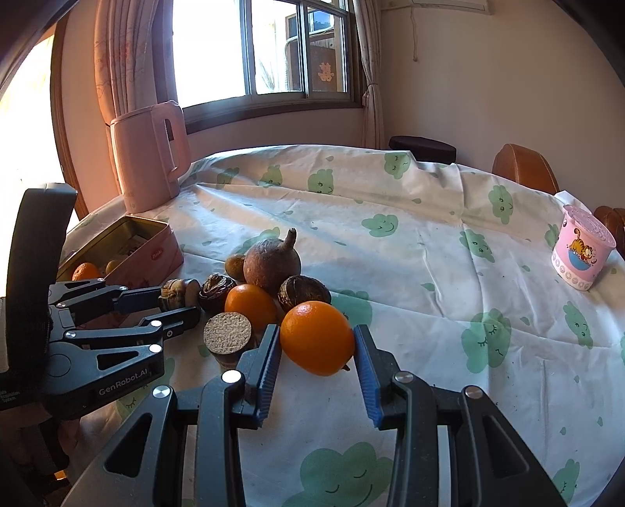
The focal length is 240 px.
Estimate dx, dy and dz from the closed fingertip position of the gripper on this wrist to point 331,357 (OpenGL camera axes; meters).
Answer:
(0.006, -0.002, 0.029)

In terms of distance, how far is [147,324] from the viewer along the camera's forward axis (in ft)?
0.421

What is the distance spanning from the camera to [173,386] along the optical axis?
133mm

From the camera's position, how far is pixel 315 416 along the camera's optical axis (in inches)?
4.80

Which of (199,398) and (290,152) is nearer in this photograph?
(199,398)

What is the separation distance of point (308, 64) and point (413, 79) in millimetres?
1077

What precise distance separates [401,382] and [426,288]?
14.4 centimetres

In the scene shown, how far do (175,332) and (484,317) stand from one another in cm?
23.9

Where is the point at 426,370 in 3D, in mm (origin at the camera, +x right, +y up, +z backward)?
(74, -68, -138)

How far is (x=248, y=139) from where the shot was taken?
1239mm

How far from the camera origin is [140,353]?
0.096 metres

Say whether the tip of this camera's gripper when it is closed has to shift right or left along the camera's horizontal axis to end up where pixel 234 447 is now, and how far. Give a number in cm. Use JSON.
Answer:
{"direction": "left", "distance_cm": 2.2}

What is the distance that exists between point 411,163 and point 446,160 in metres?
1.685

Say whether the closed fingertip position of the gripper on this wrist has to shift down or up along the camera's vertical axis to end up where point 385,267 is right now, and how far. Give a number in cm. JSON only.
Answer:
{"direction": "up", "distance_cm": 3.8}

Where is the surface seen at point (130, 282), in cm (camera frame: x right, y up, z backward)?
(-18.1, -1.4, -18.4)

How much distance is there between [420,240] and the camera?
0.252 m

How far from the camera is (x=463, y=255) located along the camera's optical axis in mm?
226

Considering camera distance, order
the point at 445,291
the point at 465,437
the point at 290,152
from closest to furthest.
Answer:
the point at 465,437
the point at 445,291
the point at 290,152

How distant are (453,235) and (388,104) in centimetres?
241.0

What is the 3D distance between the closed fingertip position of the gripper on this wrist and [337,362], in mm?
30

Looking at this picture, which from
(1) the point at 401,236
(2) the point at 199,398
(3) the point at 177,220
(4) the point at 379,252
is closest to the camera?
(2) the point at 199,398

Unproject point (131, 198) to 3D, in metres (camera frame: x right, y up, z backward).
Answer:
(-0.376, 0.144, -0.369)

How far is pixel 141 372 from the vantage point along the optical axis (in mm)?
89

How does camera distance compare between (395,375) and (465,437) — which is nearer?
(465,437)

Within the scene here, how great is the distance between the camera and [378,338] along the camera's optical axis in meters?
0.162

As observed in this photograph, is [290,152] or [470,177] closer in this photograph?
[470,177]

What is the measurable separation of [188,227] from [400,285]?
0.948 ft
